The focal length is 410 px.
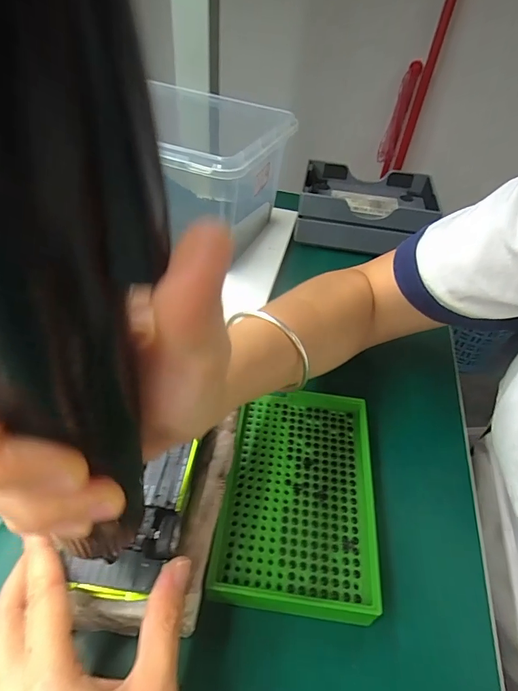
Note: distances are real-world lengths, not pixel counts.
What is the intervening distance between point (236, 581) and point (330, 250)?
1.216 ft

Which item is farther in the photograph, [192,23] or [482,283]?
[192,23]

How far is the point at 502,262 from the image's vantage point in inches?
8.97

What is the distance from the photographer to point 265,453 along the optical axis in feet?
0.91

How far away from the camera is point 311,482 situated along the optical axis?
0.26m

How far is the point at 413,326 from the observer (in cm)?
30.6

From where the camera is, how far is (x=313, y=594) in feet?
0.72

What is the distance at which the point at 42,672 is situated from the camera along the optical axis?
152mm

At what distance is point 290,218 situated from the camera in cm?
52.5

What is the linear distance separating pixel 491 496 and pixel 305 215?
0.33 meters

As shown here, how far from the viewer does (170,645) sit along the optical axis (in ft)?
0.56

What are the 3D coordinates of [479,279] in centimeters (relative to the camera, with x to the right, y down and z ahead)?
(12.9, -3.8, 24.0)

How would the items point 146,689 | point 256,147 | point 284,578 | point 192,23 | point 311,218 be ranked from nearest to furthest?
point 146,689 < point 284,578 < point 256,147 < point 311,218 < point 192,23

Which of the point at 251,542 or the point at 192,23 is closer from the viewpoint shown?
the point at 251,542

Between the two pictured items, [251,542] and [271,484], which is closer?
[251,542]

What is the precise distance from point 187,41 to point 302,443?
89.7 centimetres

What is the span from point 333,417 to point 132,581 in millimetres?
170

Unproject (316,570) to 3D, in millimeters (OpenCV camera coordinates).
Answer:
(32, 125, 228)

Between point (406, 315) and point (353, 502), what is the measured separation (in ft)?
0.45

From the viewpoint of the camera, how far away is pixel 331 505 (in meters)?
0.25

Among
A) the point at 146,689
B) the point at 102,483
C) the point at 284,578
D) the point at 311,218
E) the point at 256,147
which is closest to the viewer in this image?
the point at 102,483

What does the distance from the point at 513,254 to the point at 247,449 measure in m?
0.20

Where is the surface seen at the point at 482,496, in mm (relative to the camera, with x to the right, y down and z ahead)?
(198, 134, 363)
